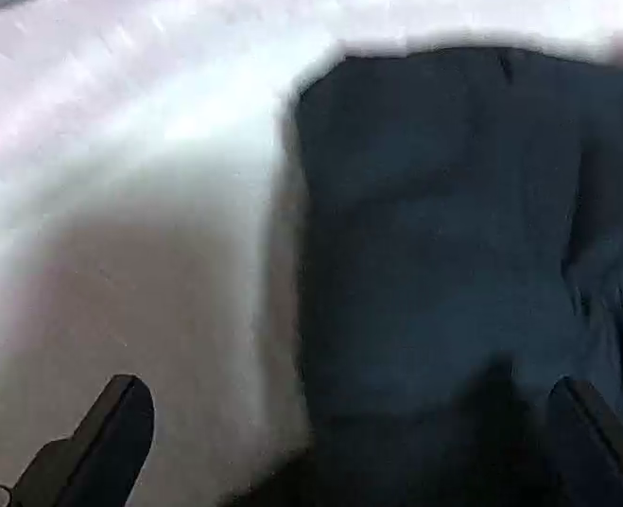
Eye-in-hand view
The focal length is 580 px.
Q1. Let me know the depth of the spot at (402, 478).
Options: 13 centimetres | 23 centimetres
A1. 13 centimetres

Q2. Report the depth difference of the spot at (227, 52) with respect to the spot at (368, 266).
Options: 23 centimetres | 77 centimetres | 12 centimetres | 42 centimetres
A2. 12 centimetres

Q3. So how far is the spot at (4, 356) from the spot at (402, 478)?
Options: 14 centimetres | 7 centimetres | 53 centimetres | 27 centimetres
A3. 14 centimetres

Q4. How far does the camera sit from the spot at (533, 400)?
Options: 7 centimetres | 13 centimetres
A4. 13 centimetres

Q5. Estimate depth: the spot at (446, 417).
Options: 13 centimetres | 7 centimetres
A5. 13 centimetres

